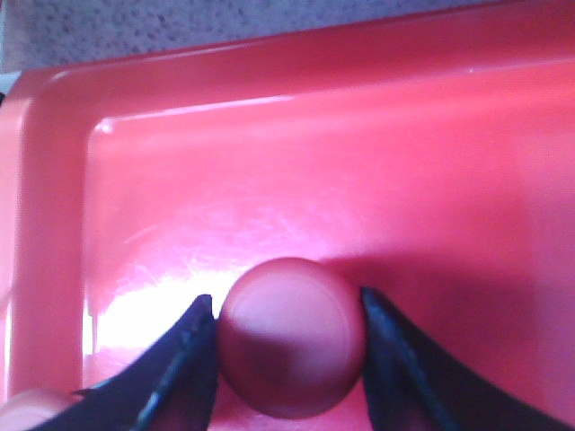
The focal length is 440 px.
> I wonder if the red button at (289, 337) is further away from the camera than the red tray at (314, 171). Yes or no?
No.
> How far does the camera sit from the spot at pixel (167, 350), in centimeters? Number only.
8.5
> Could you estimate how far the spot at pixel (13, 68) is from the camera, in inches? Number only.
8.3
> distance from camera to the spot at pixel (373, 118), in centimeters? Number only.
18.5
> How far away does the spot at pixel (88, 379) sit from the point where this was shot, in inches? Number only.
7.5
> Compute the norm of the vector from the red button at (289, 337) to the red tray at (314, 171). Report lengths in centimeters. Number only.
9.8
